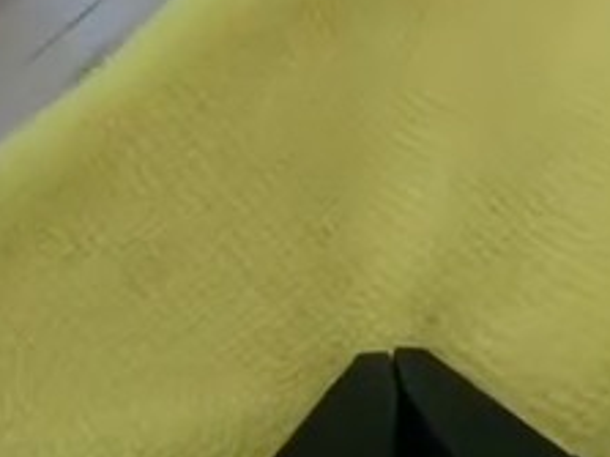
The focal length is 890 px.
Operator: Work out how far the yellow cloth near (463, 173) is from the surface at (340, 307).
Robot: 27 mm
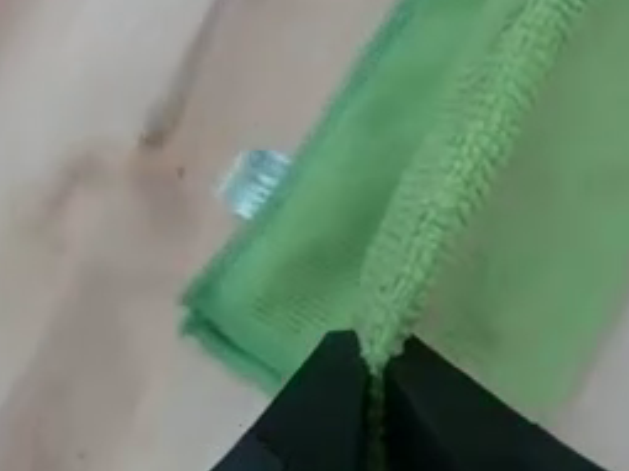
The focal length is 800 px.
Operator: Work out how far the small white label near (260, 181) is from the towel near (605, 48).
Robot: 99 mm
